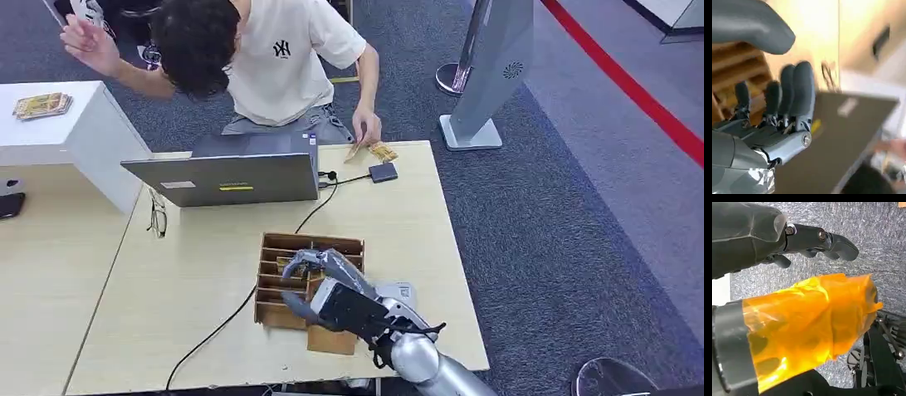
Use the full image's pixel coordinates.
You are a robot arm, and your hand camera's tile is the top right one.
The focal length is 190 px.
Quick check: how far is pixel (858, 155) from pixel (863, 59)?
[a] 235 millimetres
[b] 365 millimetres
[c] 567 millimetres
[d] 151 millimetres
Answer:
[c]
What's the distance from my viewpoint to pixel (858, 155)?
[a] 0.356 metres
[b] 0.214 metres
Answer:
[a]
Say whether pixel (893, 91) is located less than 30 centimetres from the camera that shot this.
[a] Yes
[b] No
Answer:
[b]
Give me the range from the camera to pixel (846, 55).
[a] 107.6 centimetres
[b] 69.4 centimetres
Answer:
[b]
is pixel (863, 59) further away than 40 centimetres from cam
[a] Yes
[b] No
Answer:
[a]
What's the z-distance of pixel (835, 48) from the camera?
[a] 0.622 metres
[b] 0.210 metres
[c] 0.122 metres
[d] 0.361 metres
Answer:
[a]
